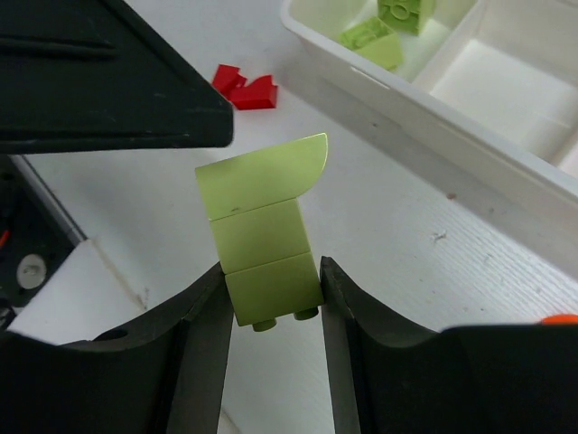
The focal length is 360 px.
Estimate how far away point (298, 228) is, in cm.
12.2
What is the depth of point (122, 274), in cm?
28.1
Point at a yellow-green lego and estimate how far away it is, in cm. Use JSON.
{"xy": [372, 38], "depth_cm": 23.1}
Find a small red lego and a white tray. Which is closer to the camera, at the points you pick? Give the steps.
Small red lego: pixel (259, 94), depth ~ 26.0 cm
White tray: pixel (484, 88), depth ~ 22.7 cm
Depths: 22.7 < 26.0
Closer to the camera: white tray
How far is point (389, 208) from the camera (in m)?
0.234
